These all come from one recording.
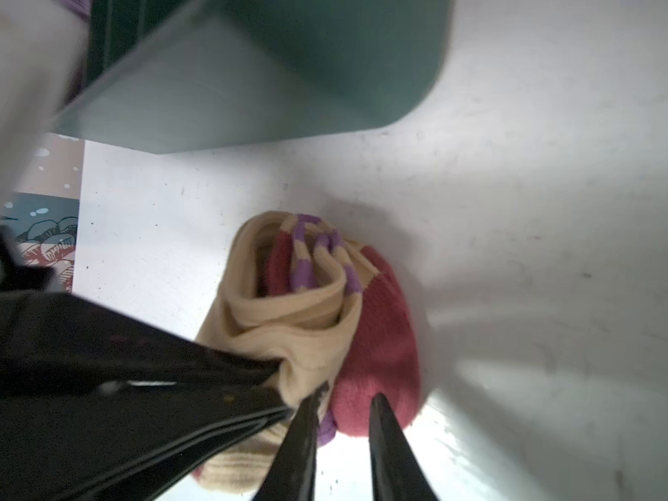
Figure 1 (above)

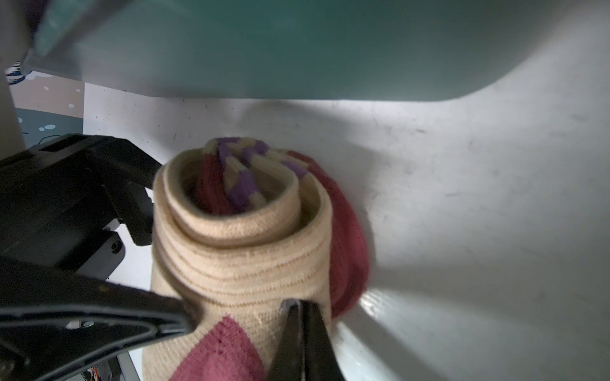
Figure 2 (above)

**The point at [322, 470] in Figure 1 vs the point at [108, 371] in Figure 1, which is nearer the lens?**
the point at [108, 371] in Figure 1

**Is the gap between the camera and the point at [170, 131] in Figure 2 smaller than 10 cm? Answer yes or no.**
no

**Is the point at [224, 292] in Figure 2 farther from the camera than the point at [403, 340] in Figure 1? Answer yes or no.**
no

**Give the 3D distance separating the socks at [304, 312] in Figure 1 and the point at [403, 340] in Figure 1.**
3.9 cm

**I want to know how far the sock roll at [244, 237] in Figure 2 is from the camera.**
7.2 cm

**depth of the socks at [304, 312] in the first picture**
8.8 cm

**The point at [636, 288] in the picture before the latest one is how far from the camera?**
7.0 cm

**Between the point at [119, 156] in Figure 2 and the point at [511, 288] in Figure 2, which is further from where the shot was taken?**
the point at [119, 156] in Figure 2

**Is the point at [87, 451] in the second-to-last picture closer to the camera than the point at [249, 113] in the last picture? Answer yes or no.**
yes

